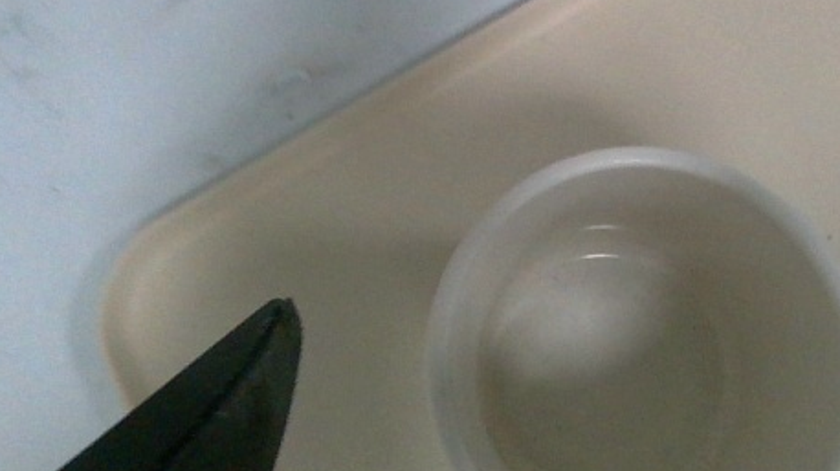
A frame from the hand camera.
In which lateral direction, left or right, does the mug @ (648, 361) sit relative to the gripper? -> I'd say right.
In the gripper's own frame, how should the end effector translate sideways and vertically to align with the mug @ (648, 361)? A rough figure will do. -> It's 3 centimetres right and 11 centimetres down in the gripper's frame.
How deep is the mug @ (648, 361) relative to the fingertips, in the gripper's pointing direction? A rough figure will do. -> I'd say 9 centimetres.
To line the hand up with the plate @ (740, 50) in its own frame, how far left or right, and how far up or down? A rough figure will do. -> It's 7 centimetres right and 4 centimetres down.
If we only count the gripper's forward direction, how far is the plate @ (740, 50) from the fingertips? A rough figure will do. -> Around 18 centimetres forward.
